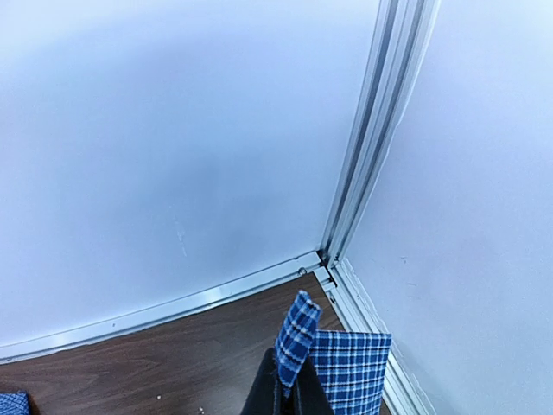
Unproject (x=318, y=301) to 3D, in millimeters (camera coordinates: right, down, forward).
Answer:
(54, 136, 401)

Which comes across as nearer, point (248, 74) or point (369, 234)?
point (248, 74)

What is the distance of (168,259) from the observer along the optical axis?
325 millimetres

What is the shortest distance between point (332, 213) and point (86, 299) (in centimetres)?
35.2

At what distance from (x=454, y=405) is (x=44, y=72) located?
0.52 meters

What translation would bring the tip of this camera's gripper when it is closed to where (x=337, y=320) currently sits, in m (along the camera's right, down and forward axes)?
(0.078, 0.106, 0.293)

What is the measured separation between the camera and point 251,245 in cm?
37.4

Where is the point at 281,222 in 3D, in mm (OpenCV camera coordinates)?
(1, 21, 365)

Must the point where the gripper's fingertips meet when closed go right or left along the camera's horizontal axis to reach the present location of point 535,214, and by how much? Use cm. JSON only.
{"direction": "right", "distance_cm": 18.6}

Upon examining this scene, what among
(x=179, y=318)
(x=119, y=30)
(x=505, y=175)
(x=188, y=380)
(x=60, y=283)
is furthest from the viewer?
(x=179, y=318)

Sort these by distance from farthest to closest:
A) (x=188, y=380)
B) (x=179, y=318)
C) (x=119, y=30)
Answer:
(x=179, y=318) > (x=188, y=380) > (x=119, y=30)

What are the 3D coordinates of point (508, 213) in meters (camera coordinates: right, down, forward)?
(0.180, 0.006, 0.183)

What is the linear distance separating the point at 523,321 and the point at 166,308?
42.7 centimetres

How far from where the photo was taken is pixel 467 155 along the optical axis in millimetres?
211

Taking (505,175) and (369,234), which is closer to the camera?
(505,175)

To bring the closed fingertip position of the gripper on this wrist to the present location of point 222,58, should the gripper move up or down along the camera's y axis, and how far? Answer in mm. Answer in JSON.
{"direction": "up", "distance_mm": 159}

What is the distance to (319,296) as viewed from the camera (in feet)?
1.33

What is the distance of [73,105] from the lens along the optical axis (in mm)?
159

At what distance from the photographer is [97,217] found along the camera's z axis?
0.24 m

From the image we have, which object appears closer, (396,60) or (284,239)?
(396,60)

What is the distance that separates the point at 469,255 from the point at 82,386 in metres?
0.50

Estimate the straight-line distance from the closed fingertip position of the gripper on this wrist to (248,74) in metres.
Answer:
0.19

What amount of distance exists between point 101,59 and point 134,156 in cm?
8.5

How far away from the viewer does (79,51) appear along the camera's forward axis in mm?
136

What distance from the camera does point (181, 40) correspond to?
16.4 cm

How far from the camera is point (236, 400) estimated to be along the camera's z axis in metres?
0.31

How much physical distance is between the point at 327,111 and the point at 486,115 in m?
0.14
